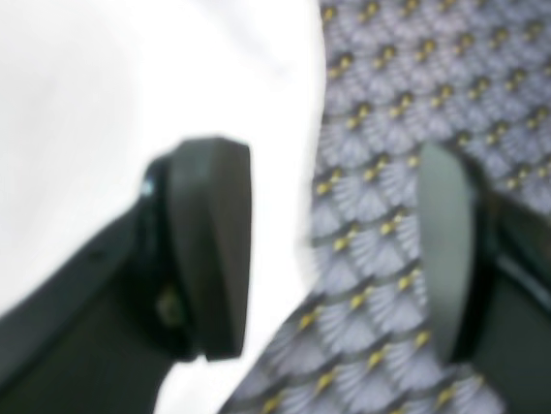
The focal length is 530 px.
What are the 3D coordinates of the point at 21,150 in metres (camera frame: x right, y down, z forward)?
(-0.102, -0.023, 0.229)

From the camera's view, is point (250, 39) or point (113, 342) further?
point (250, 39)

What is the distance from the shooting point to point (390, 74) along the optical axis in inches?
10.98

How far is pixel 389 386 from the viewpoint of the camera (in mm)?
245

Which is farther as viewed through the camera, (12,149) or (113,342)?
(12,149)

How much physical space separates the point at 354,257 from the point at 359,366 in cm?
5.1

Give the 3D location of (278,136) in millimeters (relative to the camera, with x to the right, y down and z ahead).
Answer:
(2, -34, 257)

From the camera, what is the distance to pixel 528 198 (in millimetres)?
282

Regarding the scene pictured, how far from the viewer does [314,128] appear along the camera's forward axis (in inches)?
10.35

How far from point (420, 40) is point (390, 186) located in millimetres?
88

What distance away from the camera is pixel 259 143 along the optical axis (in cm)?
25.4

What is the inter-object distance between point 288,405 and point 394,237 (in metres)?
0.094

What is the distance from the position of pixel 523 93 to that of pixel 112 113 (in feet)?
0.732

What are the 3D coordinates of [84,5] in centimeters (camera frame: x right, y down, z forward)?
(-8.4, -9.0, 24.9)

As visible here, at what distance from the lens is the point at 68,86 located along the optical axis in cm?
23.9

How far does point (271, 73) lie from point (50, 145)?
0.342ft

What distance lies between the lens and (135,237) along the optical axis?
0.090 metres

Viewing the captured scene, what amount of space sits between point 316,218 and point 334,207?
11 mm

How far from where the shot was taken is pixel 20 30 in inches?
9.43

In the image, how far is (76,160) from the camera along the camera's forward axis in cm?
23.3
